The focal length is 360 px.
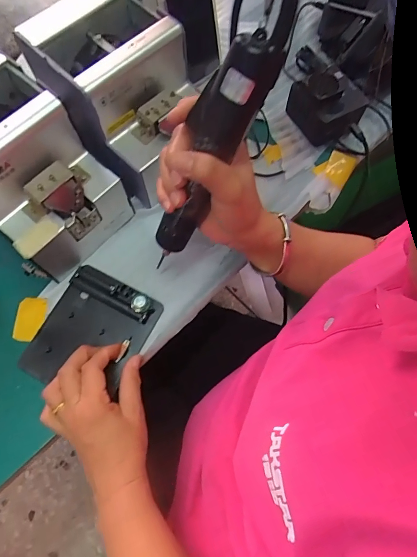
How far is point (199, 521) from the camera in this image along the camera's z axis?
13.81 inches

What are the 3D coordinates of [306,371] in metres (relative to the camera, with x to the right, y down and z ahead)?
(0.067, 0.063, 0.246)

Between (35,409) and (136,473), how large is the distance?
5.44 inches

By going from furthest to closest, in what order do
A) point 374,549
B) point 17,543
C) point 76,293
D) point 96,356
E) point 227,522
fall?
point 17,543 → point 76,293 → point 96,356 → point 227,522 → point 374,549

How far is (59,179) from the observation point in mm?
361

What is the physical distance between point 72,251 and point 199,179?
0.211 m

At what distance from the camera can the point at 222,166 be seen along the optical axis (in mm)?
281

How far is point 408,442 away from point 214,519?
24.5 centimetres

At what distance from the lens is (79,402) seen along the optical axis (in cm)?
34.1

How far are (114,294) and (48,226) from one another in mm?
99

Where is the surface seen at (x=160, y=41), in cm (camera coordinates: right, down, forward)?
(-4.7, -23.4, 35.8)

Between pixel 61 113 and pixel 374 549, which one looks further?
pixel 61 113

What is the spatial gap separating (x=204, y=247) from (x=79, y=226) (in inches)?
5.63

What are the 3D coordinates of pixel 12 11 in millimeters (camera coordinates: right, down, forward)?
(-284, -385, 524)

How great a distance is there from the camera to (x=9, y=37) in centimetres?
54.1

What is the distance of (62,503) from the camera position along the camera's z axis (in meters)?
0.977

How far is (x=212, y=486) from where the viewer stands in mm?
340

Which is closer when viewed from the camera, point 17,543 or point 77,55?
point 77,55

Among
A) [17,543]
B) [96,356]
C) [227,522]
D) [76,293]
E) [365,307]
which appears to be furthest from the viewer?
[17,543]

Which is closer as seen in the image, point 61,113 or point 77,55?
point 61,113

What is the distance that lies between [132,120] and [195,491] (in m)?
0.394

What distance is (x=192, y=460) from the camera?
1.277 ft

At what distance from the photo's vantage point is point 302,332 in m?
0.292
